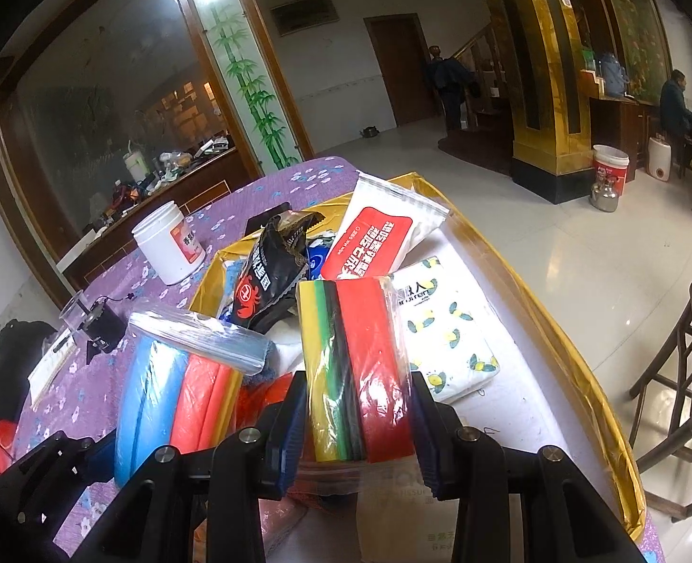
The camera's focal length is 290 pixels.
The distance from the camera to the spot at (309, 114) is 149.4 inches.
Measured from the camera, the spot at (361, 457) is 3.7 inches away.
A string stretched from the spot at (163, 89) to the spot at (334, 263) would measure 56.0 inches.
